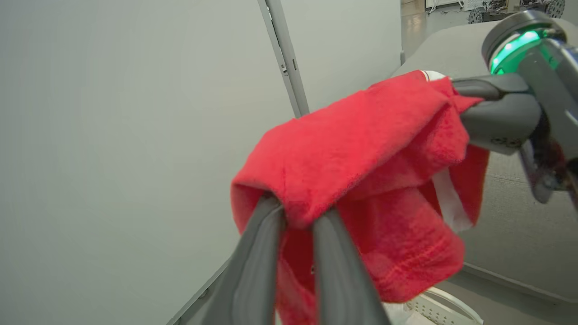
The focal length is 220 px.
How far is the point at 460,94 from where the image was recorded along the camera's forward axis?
10.9cm

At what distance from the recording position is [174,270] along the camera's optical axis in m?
0.54

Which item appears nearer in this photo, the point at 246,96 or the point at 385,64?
the point at 246,96

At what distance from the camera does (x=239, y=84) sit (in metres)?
0.58

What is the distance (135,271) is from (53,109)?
362mm

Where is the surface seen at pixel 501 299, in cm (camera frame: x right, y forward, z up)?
(46.7, 45.0, -32.3)

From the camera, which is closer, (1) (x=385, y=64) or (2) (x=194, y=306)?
(2) (x=194, y=306)

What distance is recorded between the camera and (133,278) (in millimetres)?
470

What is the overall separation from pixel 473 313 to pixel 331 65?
809 mm

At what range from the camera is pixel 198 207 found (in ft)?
1.83

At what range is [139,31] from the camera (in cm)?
40.0

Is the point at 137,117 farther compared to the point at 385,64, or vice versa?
the point at 385,64

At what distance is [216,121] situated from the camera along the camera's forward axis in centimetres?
55.5

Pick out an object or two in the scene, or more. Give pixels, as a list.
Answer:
- red garment (361,158)

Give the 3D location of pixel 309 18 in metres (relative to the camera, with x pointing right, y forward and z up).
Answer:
(0.068, 0.723, 0.454)

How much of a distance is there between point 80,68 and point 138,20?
0.14 meters

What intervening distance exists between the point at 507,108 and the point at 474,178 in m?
0.04

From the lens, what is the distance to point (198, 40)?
0.49 meters
